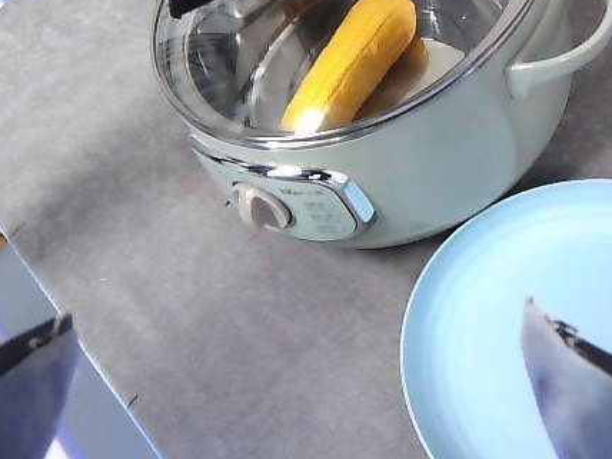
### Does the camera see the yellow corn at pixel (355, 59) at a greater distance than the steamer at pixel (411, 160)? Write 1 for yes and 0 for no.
1

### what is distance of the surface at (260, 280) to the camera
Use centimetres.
roughly 45.5 cm

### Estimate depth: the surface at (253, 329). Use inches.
roughly 17.3 in

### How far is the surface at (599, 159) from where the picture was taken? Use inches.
roughly 15.8 in

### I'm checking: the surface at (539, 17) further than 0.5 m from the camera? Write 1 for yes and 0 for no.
0

